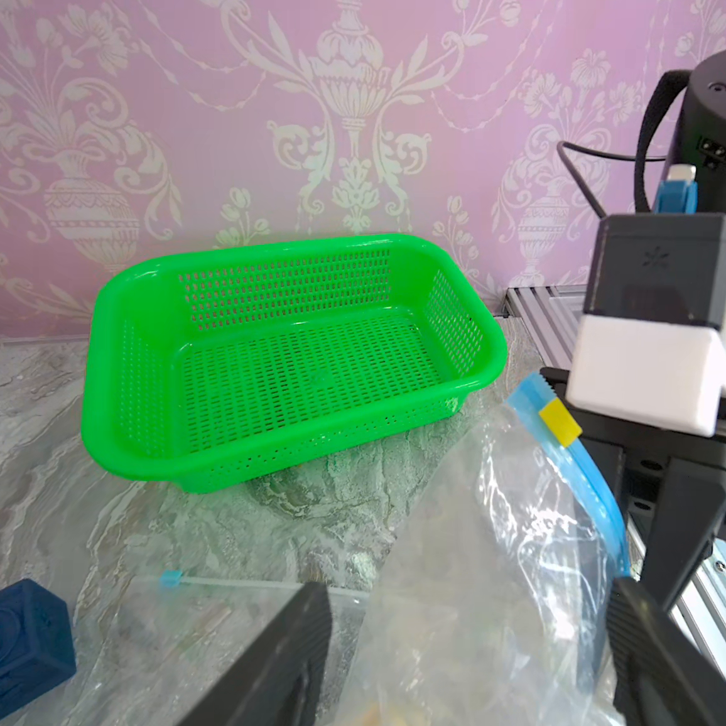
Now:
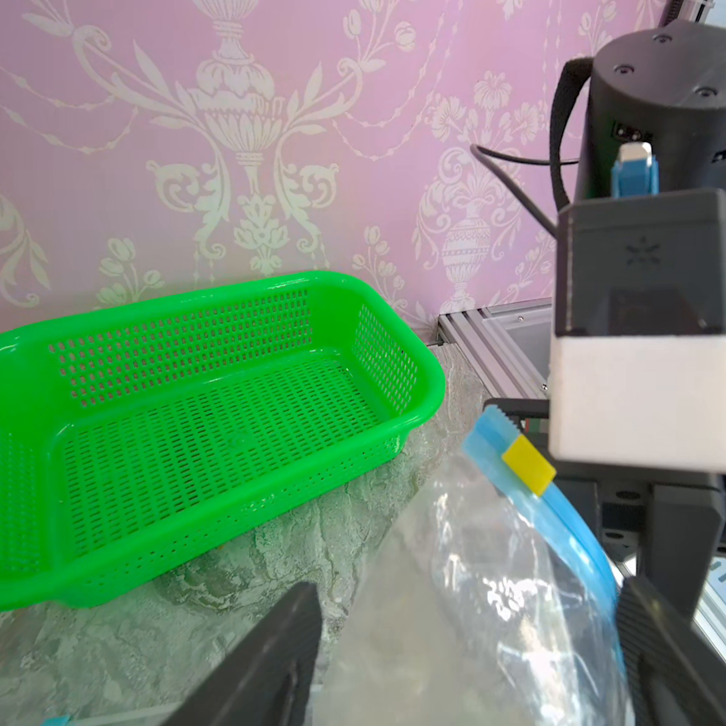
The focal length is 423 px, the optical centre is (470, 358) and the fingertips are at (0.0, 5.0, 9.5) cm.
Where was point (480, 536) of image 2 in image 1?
[514, 471]
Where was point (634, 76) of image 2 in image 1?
out of view
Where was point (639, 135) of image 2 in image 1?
[723, 150]
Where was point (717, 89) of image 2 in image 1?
out of view
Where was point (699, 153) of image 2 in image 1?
out of view
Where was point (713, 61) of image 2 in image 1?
out of view
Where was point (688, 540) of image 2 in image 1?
[692, 508]
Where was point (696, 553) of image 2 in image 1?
[697, 520]
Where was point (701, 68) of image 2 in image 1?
out of view
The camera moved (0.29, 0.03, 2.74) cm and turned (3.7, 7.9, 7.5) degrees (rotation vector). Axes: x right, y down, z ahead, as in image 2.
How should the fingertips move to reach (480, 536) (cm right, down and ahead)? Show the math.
In image 1: (514, 471)
Lens distortion: small
Corrected for the turn = (514, 471) rotated by (-3.7, -7.9, -7.5) degrees = (472, 497)
Parallax in y = 497 − 536 = -39 px
Pixels from centre = 497 − 358 = 139 px
Depth = (focal length × move down − pixels from centre × move ahead) / parallax = (423 × 0.03 − 139 × 2.74) / (-39) = (12.69 − 380.86) / (-39) = -368.17 / (-39) = 9.4 cm
Right of the camera ≈ 0.2 cm
Down from the camera ≈ 3.7 cm
From the fingertips = (right, down, depth) − fingertips = (0.2, 3.7, 9.4) − (0.0, 5.0, 9.5) = (0.2, -1.3, -0.1) cm
Would closing now pinch that exact spot? maybe
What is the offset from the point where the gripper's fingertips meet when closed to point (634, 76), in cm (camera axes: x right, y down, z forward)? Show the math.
In image 1: out of view, so can't triangulate
Estimated depth ≈ 13.9 cm
Right of the camera ≈ 5.4 cm
Down from the camera ≈ -8.7 cm
From the fingertips = (right, down, depth) − fingertips = (5.4, -8.7, 13.9) − (0.0, 5.0, 9.5) = (5.4, -13.7, 4.4) cm
Would closing now pinch that exact spot? no
